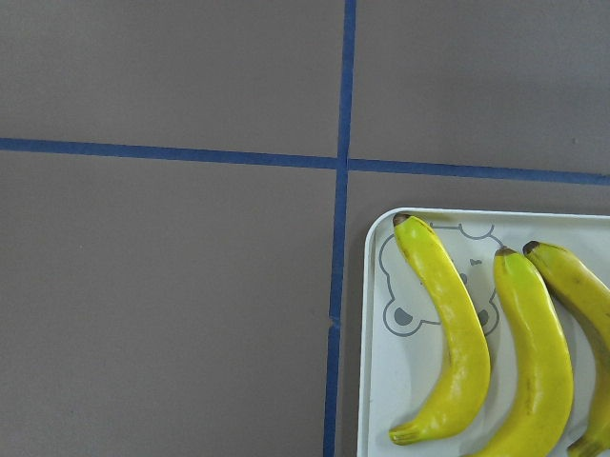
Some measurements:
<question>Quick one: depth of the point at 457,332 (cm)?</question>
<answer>The camera is 35.2 centimetres from the point at 457,332.</answer>
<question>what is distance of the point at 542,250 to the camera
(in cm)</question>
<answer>The camera is 36.3 centimetres from the point at 542,250.</answer>
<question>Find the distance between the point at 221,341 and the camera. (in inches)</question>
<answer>The camera is 14.7 inches from the point at 221,341.</answer>
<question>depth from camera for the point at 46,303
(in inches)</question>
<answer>It's 14.3 inches away.</answer>
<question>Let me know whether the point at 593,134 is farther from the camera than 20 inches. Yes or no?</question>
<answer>no</answer>
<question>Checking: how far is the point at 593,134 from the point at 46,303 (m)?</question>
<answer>Looks like 0.492 metres.</answer>
